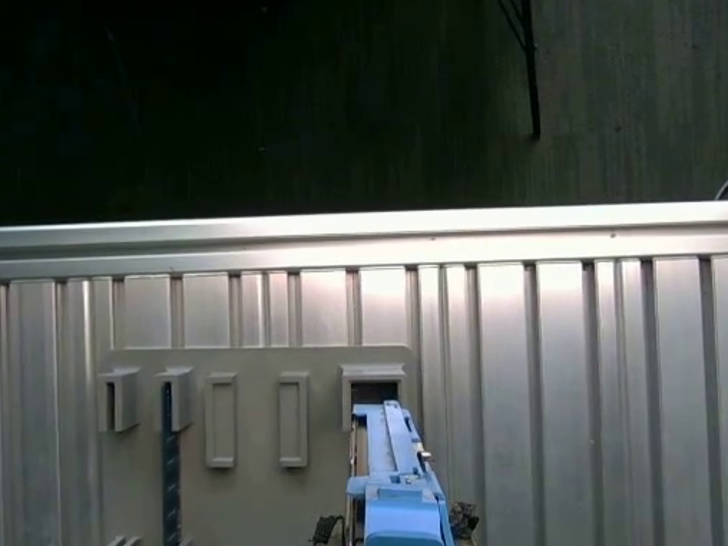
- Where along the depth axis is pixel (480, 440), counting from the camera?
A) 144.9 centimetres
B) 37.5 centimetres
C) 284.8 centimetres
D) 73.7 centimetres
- B) 37.5 centimetres
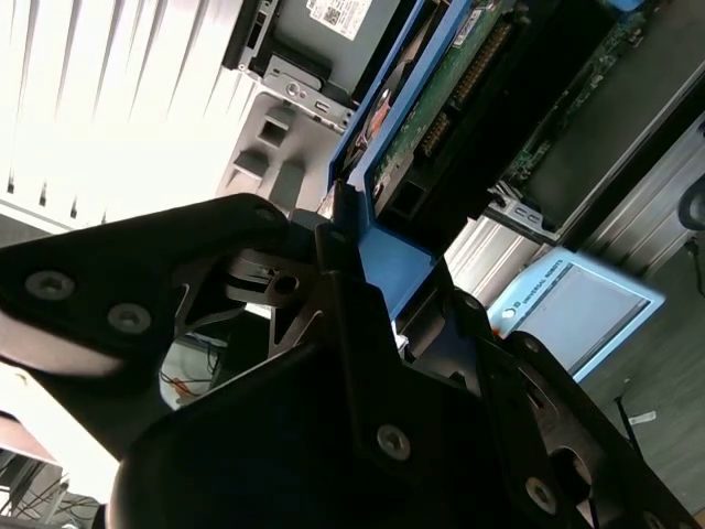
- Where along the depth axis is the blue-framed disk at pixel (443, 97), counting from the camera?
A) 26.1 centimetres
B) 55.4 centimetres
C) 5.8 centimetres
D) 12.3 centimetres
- D) 12.3 centimetres
